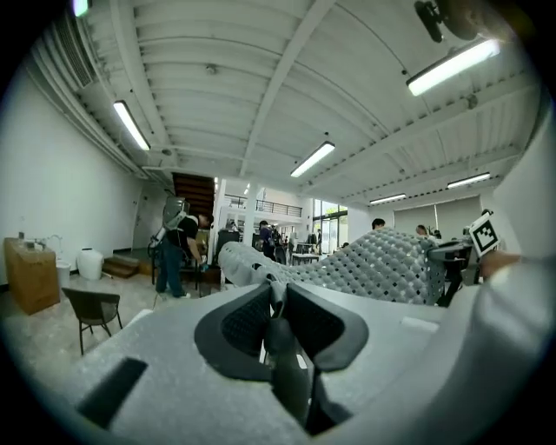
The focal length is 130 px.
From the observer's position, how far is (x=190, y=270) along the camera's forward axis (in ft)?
8.229

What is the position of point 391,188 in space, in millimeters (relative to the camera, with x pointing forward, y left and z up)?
(3062, -3287, 884)

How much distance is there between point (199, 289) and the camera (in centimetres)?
219.6

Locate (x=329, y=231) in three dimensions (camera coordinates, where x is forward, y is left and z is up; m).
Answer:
(4.597, -1.886, -0.479)

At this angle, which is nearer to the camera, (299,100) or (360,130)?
(299,100)

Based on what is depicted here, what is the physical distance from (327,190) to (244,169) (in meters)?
2.751

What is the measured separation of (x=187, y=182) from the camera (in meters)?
3.309

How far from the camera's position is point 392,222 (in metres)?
4.041

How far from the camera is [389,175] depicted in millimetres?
2642

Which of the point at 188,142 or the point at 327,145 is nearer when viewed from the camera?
the point at 327,145

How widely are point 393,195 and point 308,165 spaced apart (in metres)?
2.997

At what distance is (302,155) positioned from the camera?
2.544 meters

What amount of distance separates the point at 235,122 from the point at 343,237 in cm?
459.2

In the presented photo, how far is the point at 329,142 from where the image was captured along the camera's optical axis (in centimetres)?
170.9

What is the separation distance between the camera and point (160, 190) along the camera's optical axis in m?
3.737

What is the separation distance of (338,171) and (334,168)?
0.180 meters
